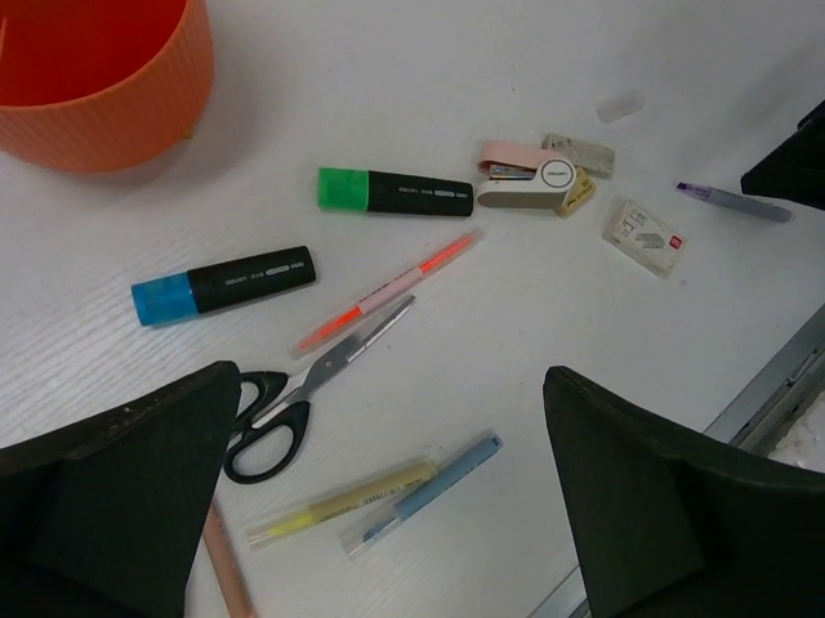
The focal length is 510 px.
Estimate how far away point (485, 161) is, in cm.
34.4
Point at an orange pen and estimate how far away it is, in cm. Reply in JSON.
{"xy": [400, 283], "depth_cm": 32.8}
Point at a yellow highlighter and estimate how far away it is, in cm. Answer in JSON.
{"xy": [322, 509], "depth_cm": 29.9}
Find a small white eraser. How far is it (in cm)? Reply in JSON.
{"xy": [640, 234], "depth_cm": 36.1}
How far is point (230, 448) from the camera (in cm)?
29.5
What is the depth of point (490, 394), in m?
0.338
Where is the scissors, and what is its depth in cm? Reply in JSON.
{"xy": [271, 412], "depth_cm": 30.3}
